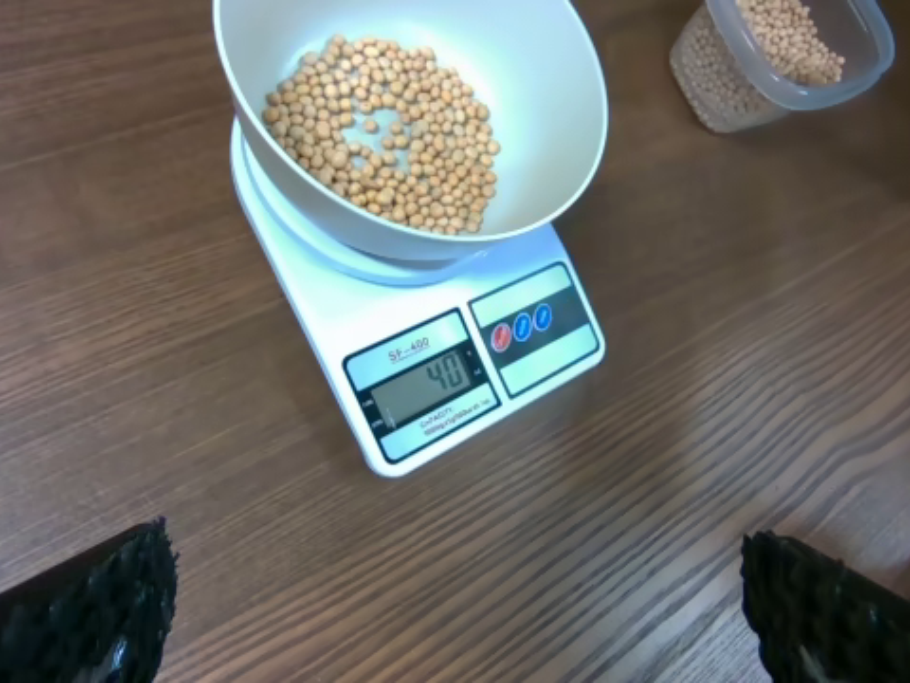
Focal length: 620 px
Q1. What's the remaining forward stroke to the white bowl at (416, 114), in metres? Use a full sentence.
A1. The gripper's remaining advance to be level with the white bowl at (416, 114) is 0.254 metres.

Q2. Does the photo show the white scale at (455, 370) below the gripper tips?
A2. No.

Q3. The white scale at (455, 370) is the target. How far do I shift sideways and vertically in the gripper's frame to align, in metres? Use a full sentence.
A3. The alignment correction needed for the white scale at (455, 370) in the tool frame is 0.008 metres left and 0.076 metres down.

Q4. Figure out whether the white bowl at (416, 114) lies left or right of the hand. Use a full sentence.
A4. To reach the white bowl at (416, 114), the hand has to go left.

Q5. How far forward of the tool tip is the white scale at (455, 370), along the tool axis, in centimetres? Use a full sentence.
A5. The along-axis distance from the fingertips to the white scale at (455, 370) works out to 20.0 centimetres.

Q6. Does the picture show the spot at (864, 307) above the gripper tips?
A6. Yes.

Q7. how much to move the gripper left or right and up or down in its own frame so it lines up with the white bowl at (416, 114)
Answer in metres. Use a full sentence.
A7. The in-plane displacement from the gripper axis to the white bowl at (416, 114) amounts to 0.028 metres left and 0.040 metres up.

